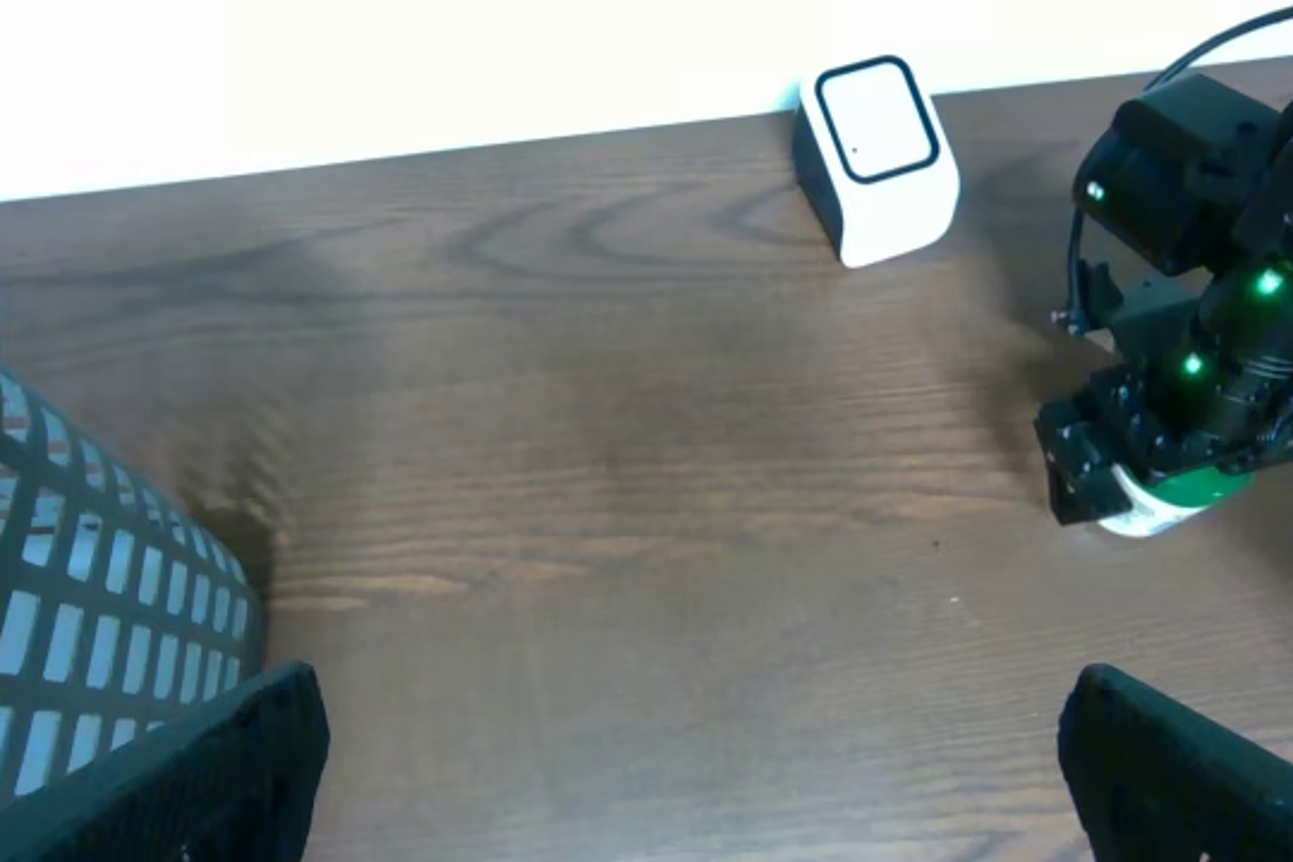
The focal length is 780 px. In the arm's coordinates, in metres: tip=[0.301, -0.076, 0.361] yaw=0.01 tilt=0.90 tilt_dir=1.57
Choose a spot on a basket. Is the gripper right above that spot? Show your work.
Basket: pixel (89, 621)
Spot straight below the gripper: (668, 778)
Gap right in the picture ≈ -0.219 m
Gap up in the picture ≈ 0.046 m
Picture right, in the arm's axes = (cos(yaw), sin(yaw)) = (cos(0.01), sin(0.01)) = (1.000, 0.010)
Picture up, in the arm's axes = (-sin(yaw), cos(yaw)) = (-0.010, 1.000)
Move = gap right × picture right + gap up × picture up = -0.219 × (1.000, 0.010) + 0.046 × (-0.010, 1.000) = (-0.219, 0.044) m
New position = tip + move = (0.301, -0.076) + (-0.219, 0.044) = (0.082, -0.032) m
Distance to move = √((-0.219)² + 0.044²) = 0.223 m
Lined up (within 0.02 m)? 0.223 ≥ 0.02, so no
